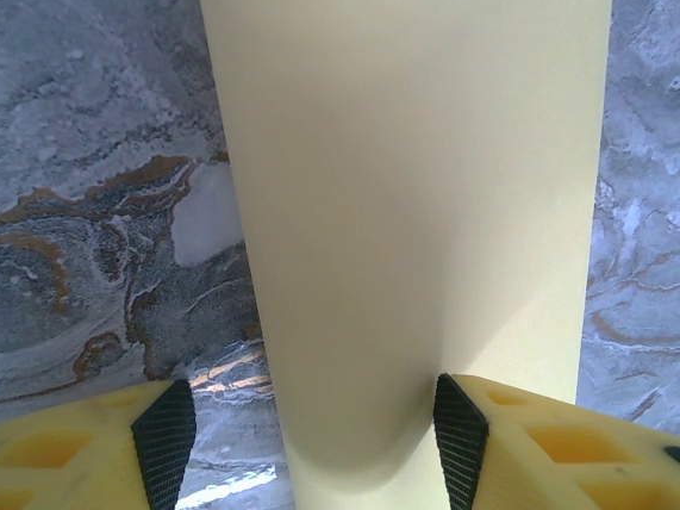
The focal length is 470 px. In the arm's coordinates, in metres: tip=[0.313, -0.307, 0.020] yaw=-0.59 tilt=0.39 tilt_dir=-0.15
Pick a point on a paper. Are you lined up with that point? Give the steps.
Paper: at (418, 176)
Where the gripper would land: (300, 381)
Gap right in the image ≈ 0.024 m
Gap up in the image ≈ 0.043 m
Image right, in the arm's axes = (cos(yaw), sin(yaw)) = (cos(-0.59), sin(-0.59)) = (0.831, -0.556)
Image up, in the arm's axes = (-sin(yaw), cos(yaw)) = (0.556, 0.831)
Move = gap right × image right + gap up × image up = 0.024 × (0.831, -0.556) + 0.043 × (0.556, 0.831) = (0.044, 0.022) m
Goal = tip + move = (0.313, -0.307) + (0.044, 0.022) = (0.357, -0.285) m
Distance to move = √(0.044² + 0.022²) = 0.049 m
Lined up (within 0.02 m)? 0.049 ≥ 0.02, so no
